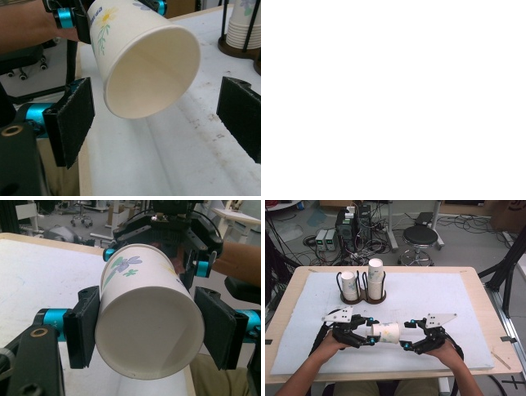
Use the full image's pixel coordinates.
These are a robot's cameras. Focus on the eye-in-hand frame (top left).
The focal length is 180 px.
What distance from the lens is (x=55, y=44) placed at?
8.542 ft

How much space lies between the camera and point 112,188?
0.191m

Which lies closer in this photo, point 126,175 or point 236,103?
point 236,103

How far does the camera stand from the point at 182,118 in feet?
0.803

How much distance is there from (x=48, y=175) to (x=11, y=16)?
0.910ft

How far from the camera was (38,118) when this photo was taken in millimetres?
81

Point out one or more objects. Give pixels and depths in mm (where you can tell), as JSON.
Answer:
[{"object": "white mat", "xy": [196, 155], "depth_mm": 199}, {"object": "paper cup", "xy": [144, 61]}]

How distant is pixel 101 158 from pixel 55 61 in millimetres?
2177

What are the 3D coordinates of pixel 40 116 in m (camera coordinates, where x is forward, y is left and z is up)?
(0.081, 0.040, -0.008)

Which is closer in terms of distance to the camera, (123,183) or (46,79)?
(123,183)

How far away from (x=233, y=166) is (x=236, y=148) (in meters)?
0.025

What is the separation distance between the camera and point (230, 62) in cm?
32.4

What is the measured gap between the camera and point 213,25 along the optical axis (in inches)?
18.18

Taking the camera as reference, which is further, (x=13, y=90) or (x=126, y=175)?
(x=13, y=90)

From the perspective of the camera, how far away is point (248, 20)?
296 mm

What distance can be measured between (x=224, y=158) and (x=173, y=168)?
0.058 m

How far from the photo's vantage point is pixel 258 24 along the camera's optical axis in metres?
0.296

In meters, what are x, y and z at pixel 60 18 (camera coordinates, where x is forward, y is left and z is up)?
(0.141, 0.055, 0.062)
